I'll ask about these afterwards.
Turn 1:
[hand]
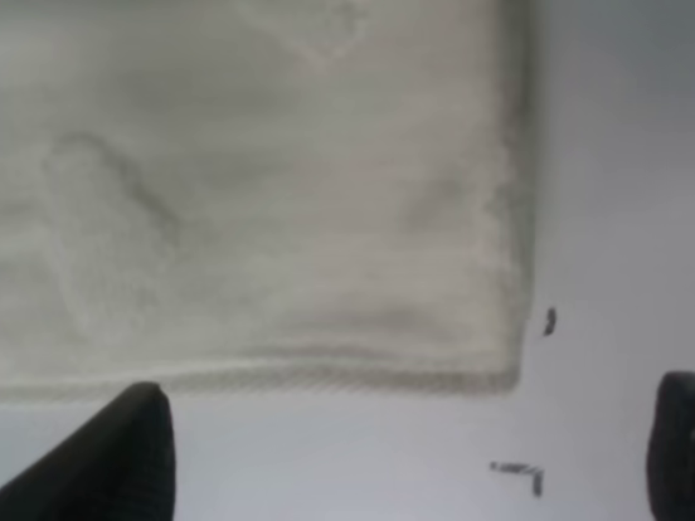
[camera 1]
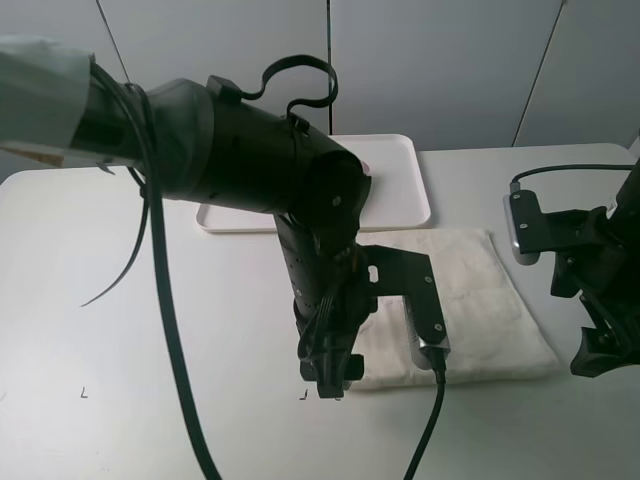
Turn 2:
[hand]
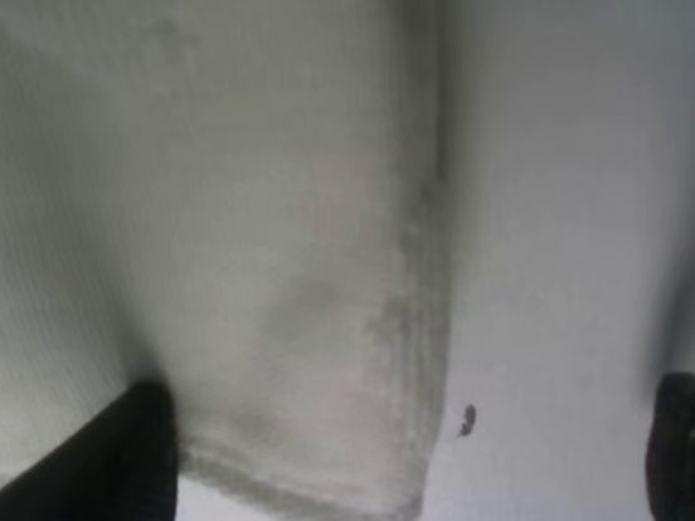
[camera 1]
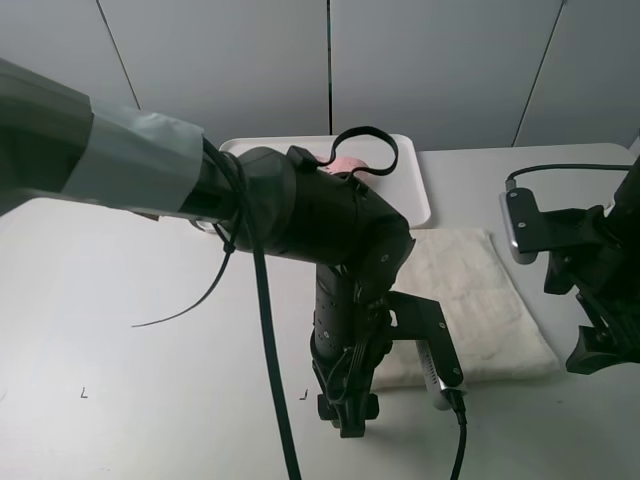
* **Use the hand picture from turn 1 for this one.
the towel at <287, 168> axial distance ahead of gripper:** 4.0 cm
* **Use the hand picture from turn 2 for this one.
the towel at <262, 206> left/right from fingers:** left by 2.0 cm
